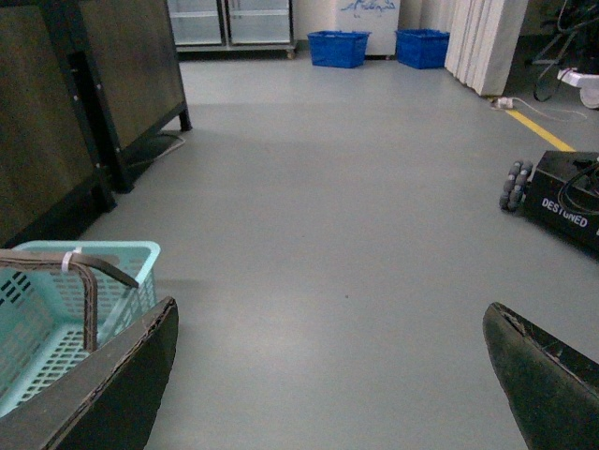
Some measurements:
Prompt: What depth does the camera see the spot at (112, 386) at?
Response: 70 mm.

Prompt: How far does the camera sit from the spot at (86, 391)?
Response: 65 mm.

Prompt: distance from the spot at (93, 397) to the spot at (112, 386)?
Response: 5 mm.

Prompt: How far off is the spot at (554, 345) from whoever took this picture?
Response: 79 mm.

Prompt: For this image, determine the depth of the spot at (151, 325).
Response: 83 mm.

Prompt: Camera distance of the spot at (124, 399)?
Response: 73 mm.

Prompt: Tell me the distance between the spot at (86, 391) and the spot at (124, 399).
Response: 10 mm.

